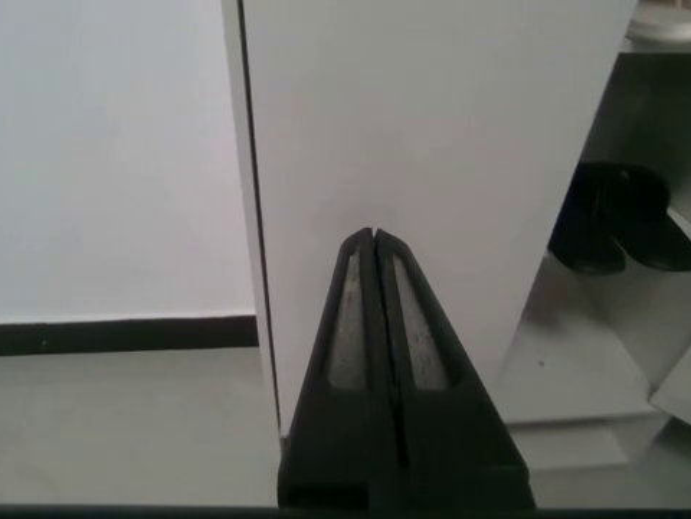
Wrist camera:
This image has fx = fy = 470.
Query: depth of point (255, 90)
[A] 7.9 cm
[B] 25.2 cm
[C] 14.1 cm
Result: [B]
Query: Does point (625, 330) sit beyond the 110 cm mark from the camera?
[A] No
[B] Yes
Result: [A]
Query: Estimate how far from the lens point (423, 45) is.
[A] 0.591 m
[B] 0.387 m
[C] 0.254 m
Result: [C]
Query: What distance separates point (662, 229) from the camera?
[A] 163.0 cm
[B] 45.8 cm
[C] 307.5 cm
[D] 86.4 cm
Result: [B]
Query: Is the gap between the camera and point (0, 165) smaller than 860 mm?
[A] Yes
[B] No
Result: [A]
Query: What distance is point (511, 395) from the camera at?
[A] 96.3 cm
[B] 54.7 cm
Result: [B]
